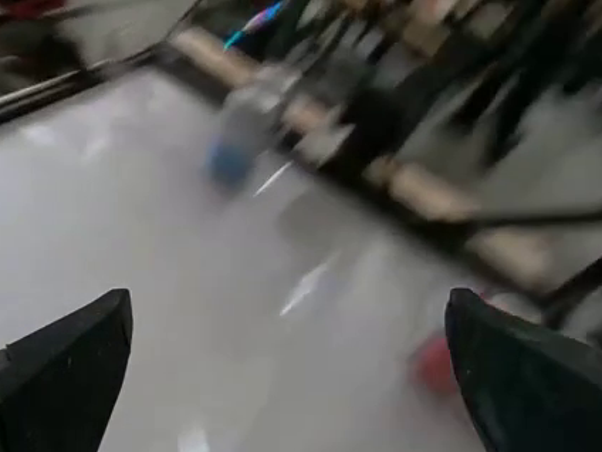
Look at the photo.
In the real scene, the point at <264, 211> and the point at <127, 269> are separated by 215 millimetres, point to point.
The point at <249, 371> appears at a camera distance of 447 millimetres.
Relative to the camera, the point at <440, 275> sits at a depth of 691 millimetres.
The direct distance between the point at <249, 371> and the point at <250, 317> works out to 63 millimetres.
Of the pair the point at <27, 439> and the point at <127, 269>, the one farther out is the point at <127, 269>.
